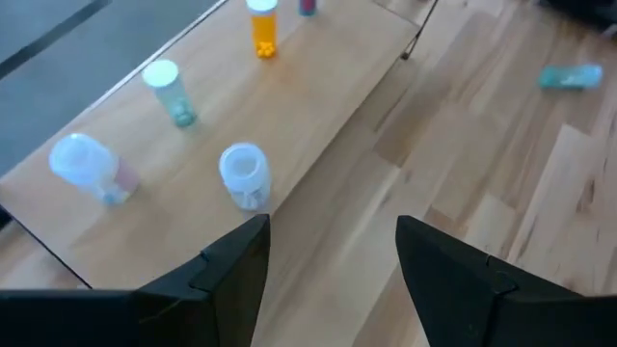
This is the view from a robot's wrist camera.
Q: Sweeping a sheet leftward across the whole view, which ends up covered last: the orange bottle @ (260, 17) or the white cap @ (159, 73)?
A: the white cap
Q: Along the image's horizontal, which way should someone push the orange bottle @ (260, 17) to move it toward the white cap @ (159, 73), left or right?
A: left
